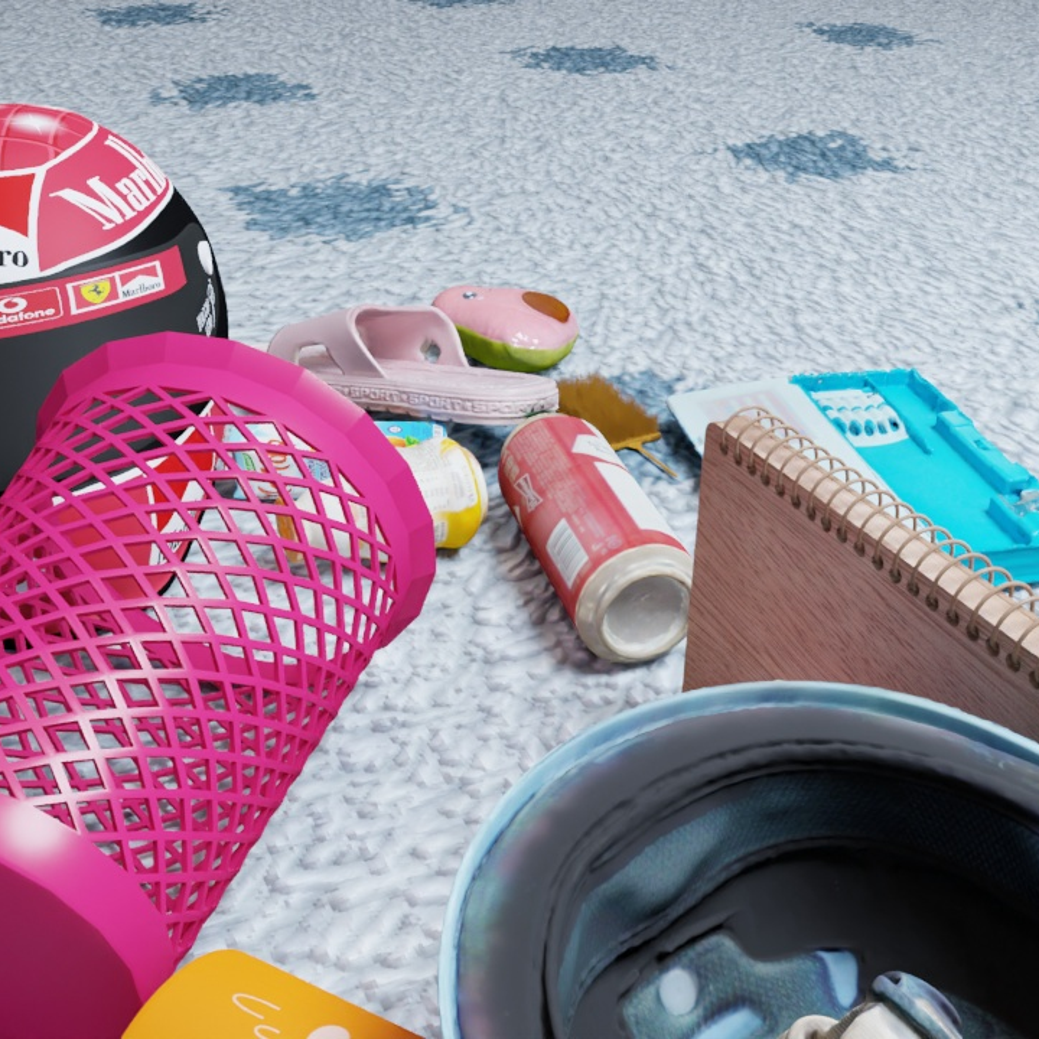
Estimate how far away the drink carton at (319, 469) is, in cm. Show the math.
Edges: (223, 439), (447, 437)
Real size across the line of sight: about 13.1 cm
Apparent size = sqrt((447 - 223)^2 + (439 - 437)^2) = 224 px
Focal length: about 1320 px
Depth = focal length * real size / apparent size = 1320 * 13.1 / 224 = 77.2 cm
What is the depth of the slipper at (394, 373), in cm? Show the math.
Edges: (270, 342), (558, 388)
Real size across the line of sight: about 18.5 cm
Apparent size = sqrt((558 - 270)^2 + (388 - 342)^2) = 292 px
Depth = focal length * real size / apparent size = 1320 * 18.5 / 292 = 83.6 cm
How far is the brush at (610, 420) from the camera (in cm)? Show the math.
Edges: (558, 390), (677, 473)
Real size across the line of sight: about 9.4 cm
Apparent size = sqrt((677 - 558)^2 + (473 - 390)^2) = 145 px
Depth = focal length * real size / apparent size = 1320 * 9.4 / 145 = 85.6 cm
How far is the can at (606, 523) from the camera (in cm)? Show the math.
Edges: (535, 417), (666, 652)
Real size across the line of sight: about 14.2 cm
Apparent size = sqrt((666 - 535)^2 + (652 - 417)^2) = 269 px
Depth = focal length * real size / apparent size = 1320 * 14.2 / 269 = 69.7 cm
